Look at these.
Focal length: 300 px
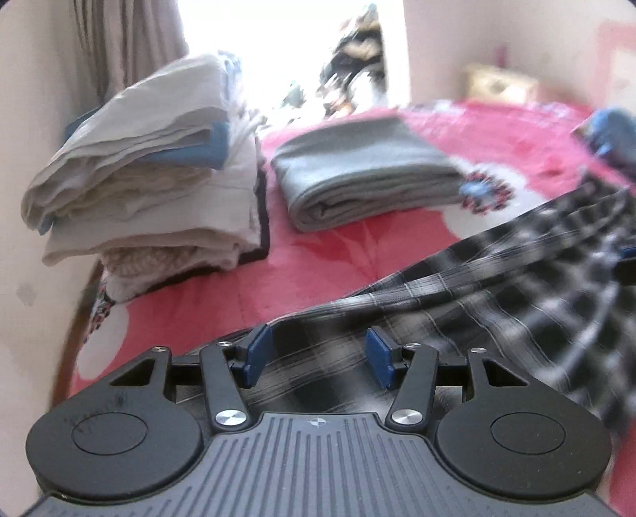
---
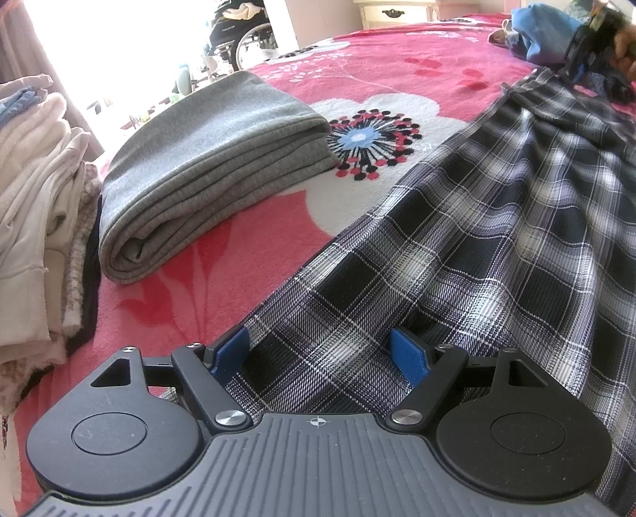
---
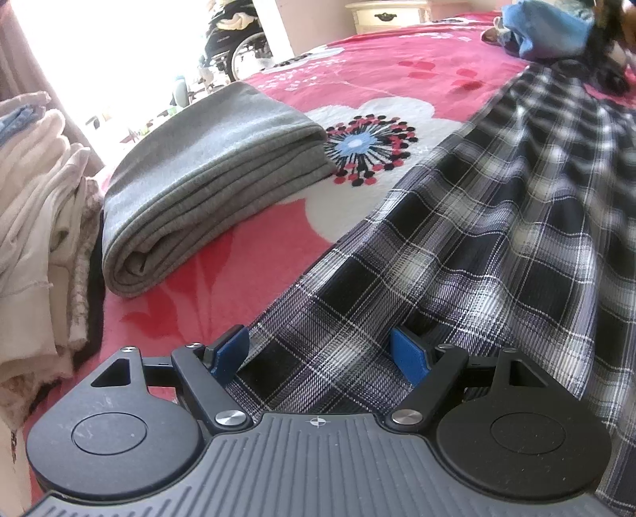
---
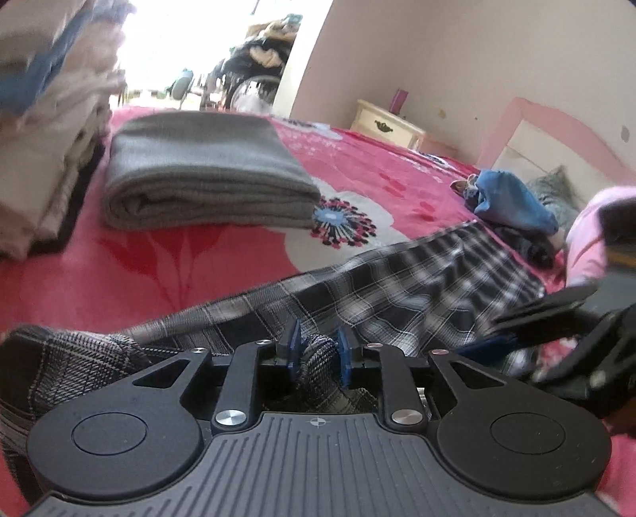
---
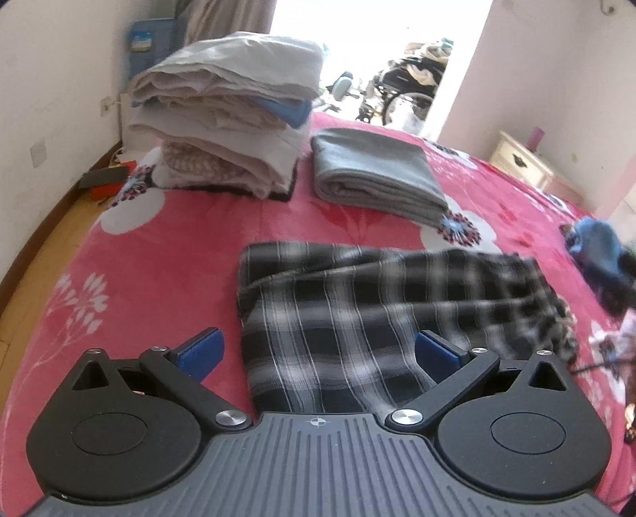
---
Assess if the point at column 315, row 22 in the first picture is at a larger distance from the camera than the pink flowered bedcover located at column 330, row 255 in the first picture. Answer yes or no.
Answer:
Yes.
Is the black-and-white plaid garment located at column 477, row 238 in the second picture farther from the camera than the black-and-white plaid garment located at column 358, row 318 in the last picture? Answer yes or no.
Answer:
No.
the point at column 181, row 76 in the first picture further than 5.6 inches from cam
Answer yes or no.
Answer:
Yes.
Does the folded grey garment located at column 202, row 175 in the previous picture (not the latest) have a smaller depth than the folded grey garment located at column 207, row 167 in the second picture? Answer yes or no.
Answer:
No.
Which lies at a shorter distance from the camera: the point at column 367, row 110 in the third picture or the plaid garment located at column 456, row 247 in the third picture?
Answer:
The plaid garment located at column 456, row 247 in the third picture.
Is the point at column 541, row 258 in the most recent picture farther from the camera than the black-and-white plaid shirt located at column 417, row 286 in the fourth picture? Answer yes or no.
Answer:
Yes.
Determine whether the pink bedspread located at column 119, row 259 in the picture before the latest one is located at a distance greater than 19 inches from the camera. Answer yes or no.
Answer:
No.
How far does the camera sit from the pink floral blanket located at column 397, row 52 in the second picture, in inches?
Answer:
18.8 inches.
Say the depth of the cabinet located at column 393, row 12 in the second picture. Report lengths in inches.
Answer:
41.4 inches.
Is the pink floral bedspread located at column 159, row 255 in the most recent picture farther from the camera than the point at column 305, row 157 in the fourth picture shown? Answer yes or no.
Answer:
No.
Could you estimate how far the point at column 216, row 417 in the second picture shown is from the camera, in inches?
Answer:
2.4 inches.
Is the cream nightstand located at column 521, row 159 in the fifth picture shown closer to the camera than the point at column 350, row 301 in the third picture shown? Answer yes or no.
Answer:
No.
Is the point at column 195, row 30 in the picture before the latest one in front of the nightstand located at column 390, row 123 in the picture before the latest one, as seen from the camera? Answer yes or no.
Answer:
No.
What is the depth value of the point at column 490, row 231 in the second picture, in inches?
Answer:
6.5 inches.
